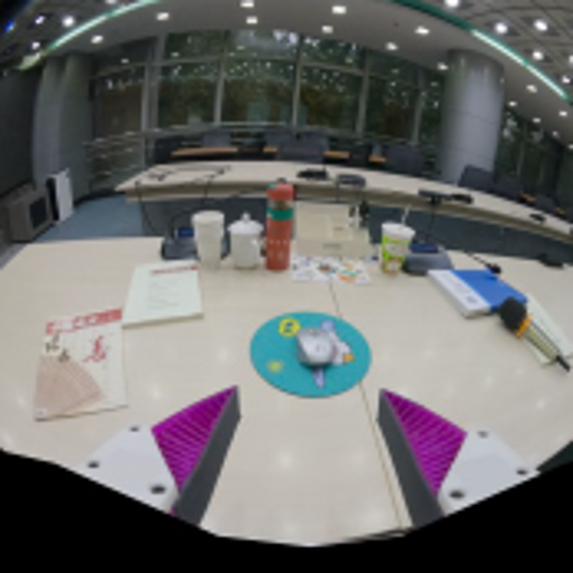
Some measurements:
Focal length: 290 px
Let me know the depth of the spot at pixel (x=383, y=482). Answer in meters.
0.298 meters
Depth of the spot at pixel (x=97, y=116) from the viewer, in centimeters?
376.2 centimeters
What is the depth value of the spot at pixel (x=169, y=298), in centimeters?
61.2 centimeters
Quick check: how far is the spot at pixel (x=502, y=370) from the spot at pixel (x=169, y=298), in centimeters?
74.5 centimeters
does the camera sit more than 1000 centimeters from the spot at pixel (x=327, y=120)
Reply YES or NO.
NO
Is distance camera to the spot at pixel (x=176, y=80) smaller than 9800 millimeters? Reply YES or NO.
YES
